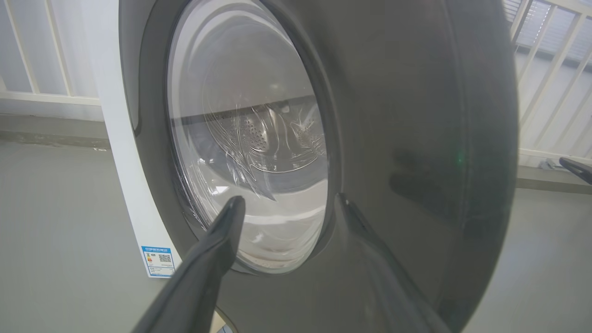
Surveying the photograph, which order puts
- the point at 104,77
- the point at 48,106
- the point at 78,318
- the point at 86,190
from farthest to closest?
the point at 48,106
the point at 86,190
the point at 78,318
the point at 104,77

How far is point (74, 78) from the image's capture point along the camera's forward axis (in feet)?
3.369

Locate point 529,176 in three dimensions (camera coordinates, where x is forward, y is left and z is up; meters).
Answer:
(1.258, -1.357, -0.078)

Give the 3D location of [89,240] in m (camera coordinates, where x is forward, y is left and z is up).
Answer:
(0.655, 0.618, -0.233)

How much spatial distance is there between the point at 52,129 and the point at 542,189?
2.716m

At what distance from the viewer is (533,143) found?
4.130ft

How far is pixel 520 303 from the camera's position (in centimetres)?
63.2

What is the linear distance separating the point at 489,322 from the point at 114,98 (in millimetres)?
992

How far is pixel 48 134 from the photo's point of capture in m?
1.013

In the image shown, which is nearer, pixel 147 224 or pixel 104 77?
pixel 104 77

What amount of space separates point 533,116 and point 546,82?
0.185 metres

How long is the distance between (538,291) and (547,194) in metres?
0.987

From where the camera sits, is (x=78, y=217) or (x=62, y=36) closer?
(x=78, y=217)

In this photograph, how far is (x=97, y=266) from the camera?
0.586 meters

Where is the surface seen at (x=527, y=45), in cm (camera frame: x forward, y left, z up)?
(102.6, -111.9, 56.9)

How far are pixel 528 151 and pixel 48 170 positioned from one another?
2468 millimetres

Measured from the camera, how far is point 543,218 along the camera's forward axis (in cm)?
107.8

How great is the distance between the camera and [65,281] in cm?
53.5

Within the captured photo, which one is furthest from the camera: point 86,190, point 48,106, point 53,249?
point 48,106

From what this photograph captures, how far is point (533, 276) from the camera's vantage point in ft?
2.407

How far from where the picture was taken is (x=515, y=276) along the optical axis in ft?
2.394

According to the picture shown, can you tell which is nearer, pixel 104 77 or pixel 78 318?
pixel 104 77

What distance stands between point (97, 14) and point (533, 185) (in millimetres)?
1960
